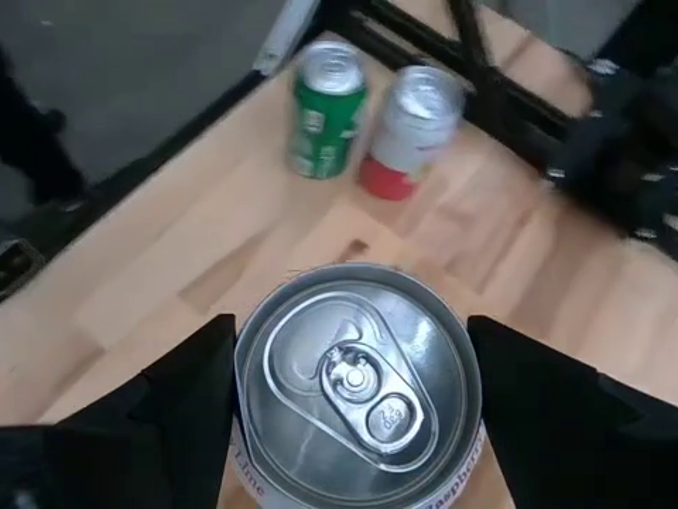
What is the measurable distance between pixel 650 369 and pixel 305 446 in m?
0.452

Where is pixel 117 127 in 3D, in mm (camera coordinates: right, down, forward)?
(-704, -402, 1420)

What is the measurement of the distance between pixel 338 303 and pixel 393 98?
0.959 feet

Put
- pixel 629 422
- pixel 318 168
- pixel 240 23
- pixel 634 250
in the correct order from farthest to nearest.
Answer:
pixel 240 23
pixel 634 250
pixel 318 168
pixel 629 422

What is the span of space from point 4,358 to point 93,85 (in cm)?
140.4

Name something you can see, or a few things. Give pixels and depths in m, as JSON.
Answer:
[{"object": "can", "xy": [358, 381], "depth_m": 0.100}]

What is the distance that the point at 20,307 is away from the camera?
0.363 m

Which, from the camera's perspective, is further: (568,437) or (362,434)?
(362,434)

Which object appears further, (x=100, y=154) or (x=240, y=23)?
(x=240, y=23)

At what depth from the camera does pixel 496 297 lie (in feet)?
1.434

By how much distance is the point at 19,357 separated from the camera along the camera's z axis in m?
0.349

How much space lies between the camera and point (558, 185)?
486 mm

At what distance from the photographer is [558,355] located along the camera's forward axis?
86mm

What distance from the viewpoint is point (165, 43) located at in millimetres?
1588

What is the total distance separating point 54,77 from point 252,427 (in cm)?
175.4

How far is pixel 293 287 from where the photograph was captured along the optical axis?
10.8 centimetres

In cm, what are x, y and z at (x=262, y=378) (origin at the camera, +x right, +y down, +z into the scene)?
(-1.7, 2.7, 10.0)

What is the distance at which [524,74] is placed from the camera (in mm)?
563
